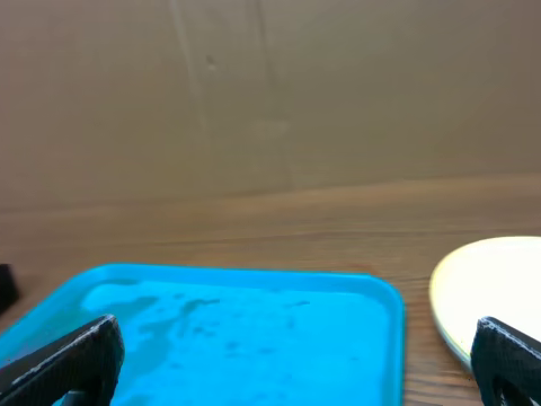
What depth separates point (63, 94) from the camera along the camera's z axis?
0.699m

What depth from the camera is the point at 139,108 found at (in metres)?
0.671

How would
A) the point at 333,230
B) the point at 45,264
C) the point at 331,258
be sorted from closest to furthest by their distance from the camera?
the point at 331,258, the point at 333,230, the point at 45,264

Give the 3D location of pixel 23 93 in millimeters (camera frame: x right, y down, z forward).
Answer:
(-467, -209, 721)

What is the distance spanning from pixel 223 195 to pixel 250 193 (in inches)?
2.12

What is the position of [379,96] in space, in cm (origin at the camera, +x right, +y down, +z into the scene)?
(16.9, -16.5, 55.5)

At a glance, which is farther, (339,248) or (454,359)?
(339,248)

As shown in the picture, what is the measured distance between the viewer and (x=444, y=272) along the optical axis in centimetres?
32.9

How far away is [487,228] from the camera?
431 mm

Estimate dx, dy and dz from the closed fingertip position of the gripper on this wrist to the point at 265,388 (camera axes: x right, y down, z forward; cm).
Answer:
(-1.0, 11.5, 19.9)

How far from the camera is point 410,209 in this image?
51.3 centimetres

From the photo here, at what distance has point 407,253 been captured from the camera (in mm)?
421

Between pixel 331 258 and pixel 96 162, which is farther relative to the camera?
pixel 96 162

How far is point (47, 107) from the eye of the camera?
28.34 inches

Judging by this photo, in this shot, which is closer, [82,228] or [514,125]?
[514,125]

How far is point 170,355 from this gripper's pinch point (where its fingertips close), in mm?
294

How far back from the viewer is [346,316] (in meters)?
0.347

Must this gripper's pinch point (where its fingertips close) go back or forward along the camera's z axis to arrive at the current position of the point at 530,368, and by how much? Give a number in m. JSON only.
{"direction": "back", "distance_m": 0.026}

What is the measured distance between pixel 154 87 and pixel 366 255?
18.20 inches

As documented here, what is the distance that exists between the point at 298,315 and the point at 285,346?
4.1 centimetres

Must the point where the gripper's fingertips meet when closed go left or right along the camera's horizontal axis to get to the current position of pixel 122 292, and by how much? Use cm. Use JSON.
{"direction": "left", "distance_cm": 18.9}

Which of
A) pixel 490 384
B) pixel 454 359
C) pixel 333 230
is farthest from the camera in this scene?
pixel 333 230

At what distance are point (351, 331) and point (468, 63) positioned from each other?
42.0cm

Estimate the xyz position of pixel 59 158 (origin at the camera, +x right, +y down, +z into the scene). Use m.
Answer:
(-0.426, -0.090, 0.766)

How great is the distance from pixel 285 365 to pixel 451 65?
46.6cm

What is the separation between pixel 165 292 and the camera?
0.445m

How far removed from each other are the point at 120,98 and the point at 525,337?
2.339 ft
